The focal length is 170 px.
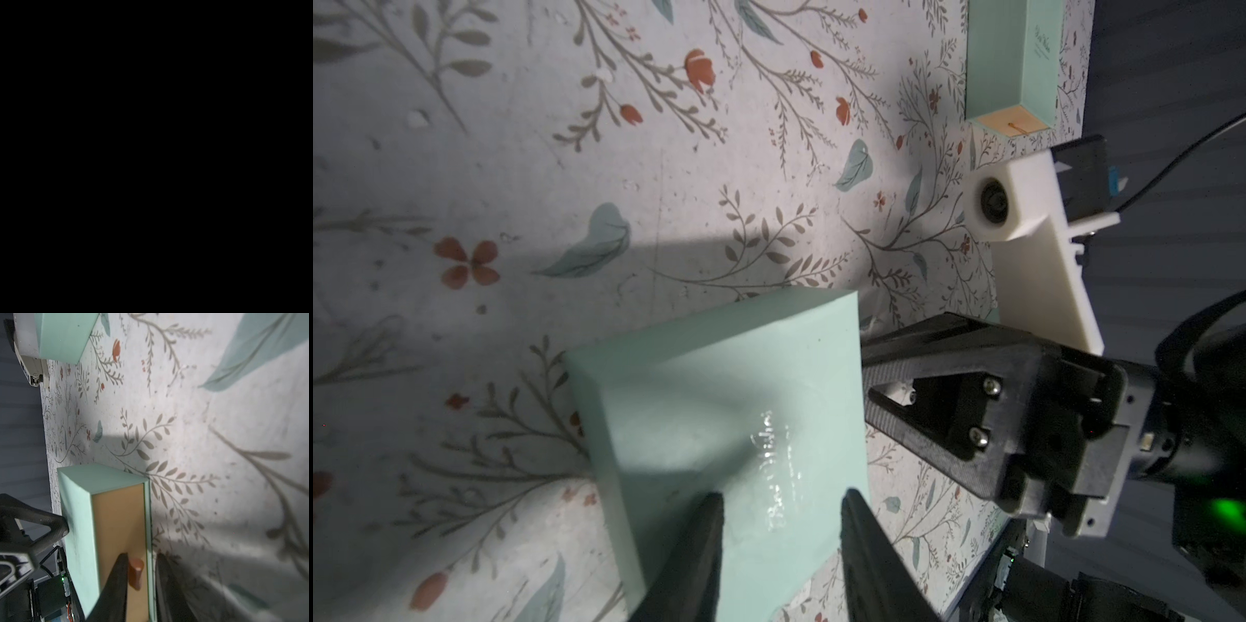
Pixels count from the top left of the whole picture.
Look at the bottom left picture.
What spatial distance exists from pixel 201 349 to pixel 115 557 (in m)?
0.098

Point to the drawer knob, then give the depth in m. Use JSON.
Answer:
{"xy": [136, 569], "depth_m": 0.092}

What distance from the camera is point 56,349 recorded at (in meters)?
0.150

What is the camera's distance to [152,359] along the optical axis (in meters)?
0.086

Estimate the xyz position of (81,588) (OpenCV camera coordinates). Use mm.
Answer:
(-54, 84, 127)

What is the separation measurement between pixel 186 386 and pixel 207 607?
0.089 metres

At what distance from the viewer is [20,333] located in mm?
237

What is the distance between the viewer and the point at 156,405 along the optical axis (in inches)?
3.46

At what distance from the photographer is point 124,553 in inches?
3.65

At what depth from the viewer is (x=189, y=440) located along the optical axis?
74mm

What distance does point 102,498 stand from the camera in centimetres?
8.4

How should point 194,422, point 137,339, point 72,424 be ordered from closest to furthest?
point 194,422
point 137,339
point 72,424

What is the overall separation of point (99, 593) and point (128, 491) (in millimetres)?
53

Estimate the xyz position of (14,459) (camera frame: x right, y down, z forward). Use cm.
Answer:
(-44.3, -2.2, 51.5)

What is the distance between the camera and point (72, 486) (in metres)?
0.106

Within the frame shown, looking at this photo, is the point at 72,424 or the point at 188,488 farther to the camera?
the point at 72,424

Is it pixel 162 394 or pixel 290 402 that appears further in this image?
pixel 162 394
